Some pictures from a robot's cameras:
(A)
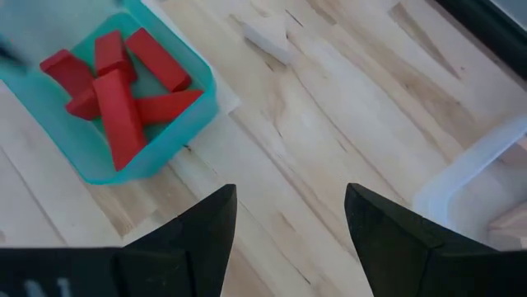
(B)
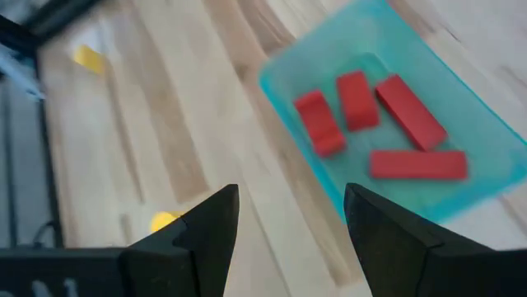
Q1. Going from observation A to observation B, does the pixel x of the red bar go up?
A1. Yes

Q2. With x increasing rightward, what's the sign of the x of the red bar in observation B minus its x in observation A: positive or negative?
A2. Positive

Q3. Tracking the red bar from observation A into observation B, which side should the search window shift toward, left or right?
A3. Right

